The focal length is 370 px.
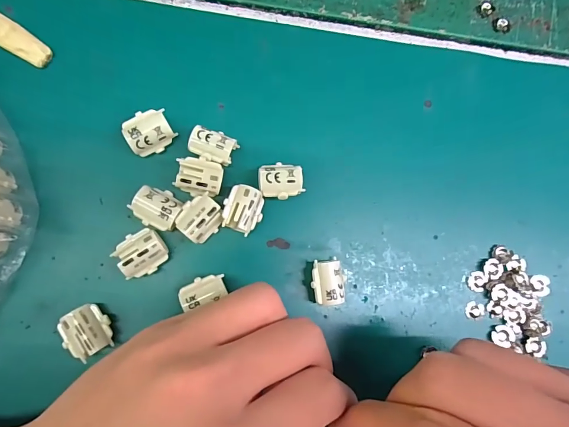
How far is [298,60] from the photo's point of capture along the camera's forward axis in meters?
0.21

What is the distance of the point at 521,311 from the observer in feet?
0.67

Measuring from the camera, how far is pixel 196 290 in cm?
17.4

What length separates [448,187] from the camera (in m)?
0.21

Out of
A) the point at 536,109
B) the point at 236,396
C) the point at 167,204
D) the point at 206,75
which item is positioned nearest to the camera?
the point at 236,396

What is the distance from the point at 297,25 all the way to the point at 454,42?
9.4cm

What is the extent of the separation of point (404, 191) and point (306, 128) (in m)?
0.06

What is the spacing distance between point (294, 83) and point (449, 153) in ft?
0.32

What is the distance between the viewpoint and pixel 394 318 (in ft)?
0.65

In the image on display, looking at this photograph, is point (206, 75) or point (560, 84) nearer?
point (206, 75)

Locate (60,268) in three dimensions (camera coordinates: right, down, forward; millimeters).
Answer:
(-108, 27, 179)

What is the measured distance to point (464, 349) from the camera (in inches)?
5.58

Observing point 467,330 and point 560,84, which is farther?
point 560,84

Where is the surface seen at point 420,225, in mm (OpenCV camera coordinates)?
(76, 6, 206)

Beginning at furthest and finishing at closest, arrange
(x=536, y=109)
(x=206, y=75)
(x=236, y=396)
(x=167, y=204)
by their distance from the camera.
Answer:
(x=536, y=109), (x=206, y=75), (x=167, y=204), (x=236, y=396)

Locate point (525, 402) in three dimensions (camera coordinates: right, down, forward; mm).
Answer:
(78, 61, 120)

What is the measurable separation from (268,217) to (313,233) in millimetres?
26

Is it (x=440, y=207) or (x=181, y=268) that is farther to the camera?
(x=440, y=207)

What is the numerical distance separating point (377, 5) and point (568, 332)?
0.22 m

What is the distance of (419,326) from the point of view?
20.0 centimetres

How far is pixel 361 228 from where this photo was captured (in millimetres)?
202

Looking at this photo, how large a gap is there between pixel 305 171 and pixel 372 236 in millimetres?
51

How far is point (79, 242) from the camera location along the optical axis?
181 mm
